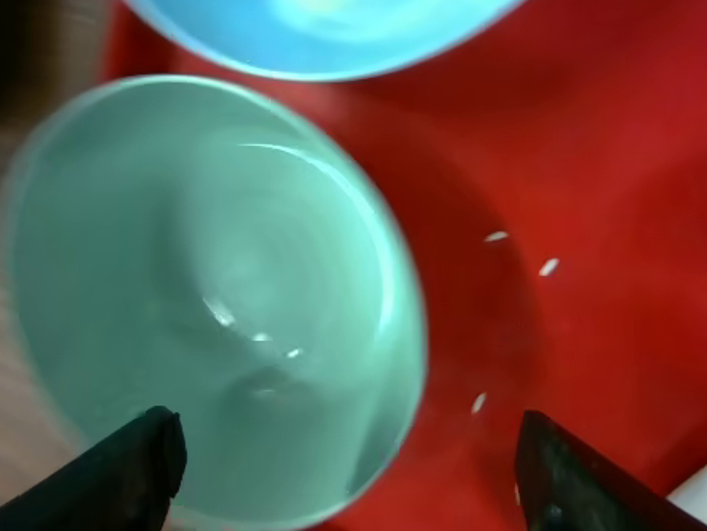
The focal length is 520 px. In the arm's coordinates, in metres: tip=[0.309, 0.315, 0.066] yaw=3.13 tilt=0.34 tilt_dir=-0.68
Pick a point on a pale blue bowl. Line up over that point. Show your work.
Pale blue bowl: at (259, 15)
Where the gripper would land: (401, 318)
Error right in the image: about -0.044 m
Error up in the image: about 0.086 m
Image right, in the arm's axes = (cos(yaw), sin(yaw)) = (cos(3.13), sin(3.13)) = (-1.000, 0.012)
Image up, in the arm's axes = (-sin(yaw), cos(yaw)) = (-0.012, -1.000)
Move = error right * image right + error up * image up = -0.044 * (-1.000, 0.012) + 0.086 * (-0.012, -1.000) = (0.043, -0.087) m
New position = tip + move = (0.309, 0.315) + (0.043, -0.087) = (0.352, 0.228) m
Distance to move = sqrt(0.043^2 + (-0.087)^2) = 0.097 m
Lined up to begin with (within 0.02 m)? 0.097 >= 0.02, so no
